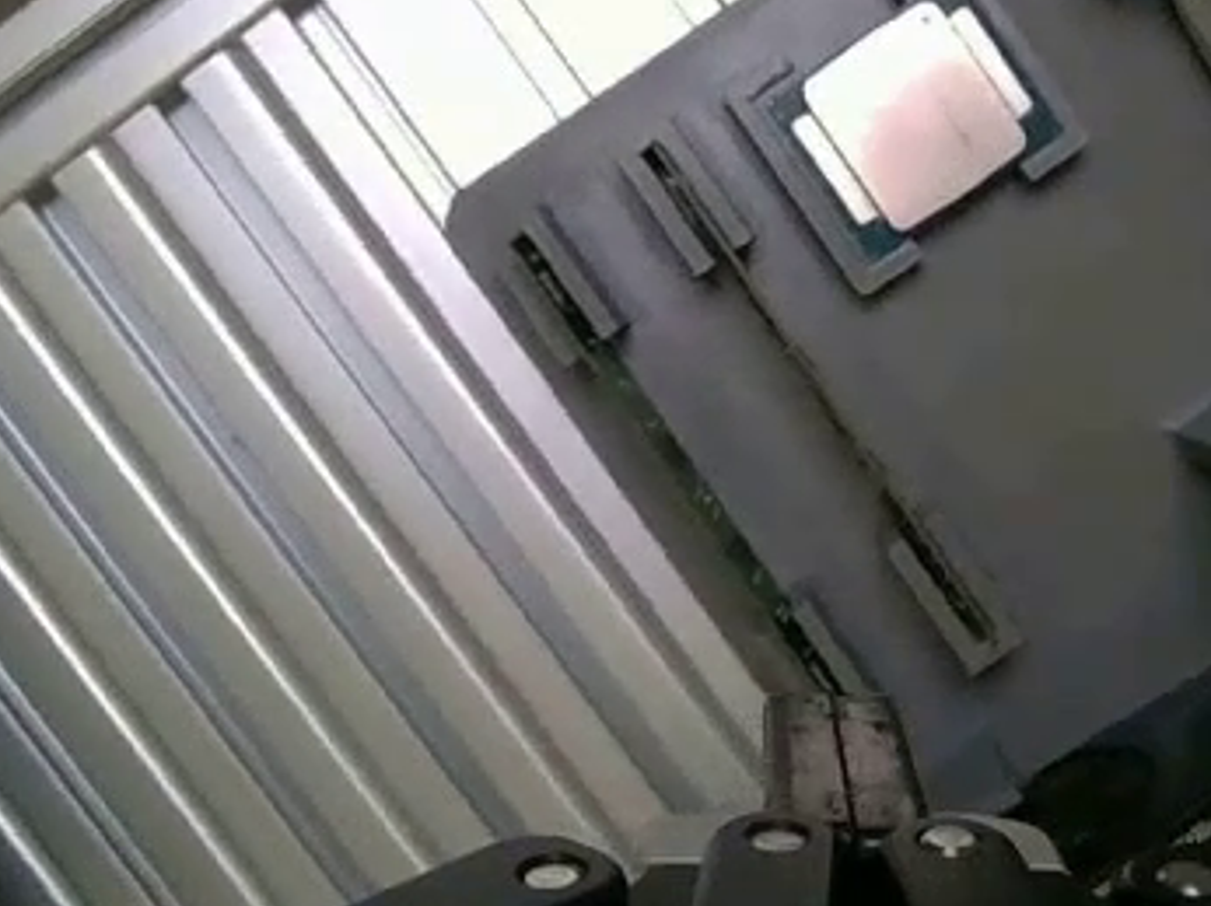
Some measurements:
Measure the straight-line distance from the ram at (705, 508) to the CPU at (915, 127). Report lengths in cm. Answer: 10cm
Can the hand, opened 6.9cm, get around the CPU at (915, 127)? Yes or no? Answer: yes
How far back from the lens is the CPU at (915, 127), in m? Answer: 0.31m
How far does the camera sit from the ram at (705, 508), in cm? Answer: 33cm
